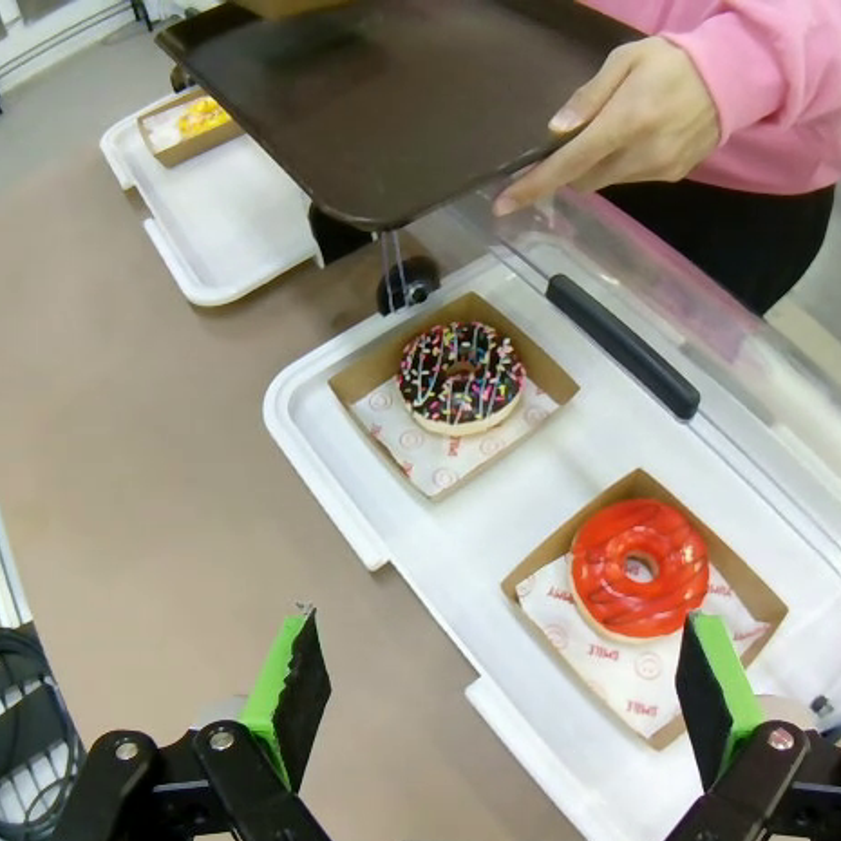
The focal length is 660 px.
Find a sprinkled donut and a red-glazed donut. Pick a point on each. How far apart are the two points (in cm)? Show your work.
Sprinkled donut: pixel (460, 375), depth ≈ 47.7 cm
Red-glazed donut: pixel (650, 532), depth ≈ 40.8 cm
Gap in the image plane ≈ 16.4 cm
Depth gap = 47.7 - 40.8 = 6.9 cm
Distance = sqrt(gap in the image plane^2 + depth gap^2) = sqrt(16.4^2 + 6.9^2) = 17.8 cm
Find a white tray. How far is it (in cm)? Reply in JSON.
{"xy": [226, 226], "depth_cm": 61.9}
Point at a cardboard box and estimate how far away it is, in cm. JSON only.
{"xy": [769, 610], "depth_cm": 39.7}
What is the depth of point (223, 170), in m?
0.671
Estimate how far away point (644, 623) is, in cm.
38.7
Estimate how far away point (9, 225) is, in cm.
66.6
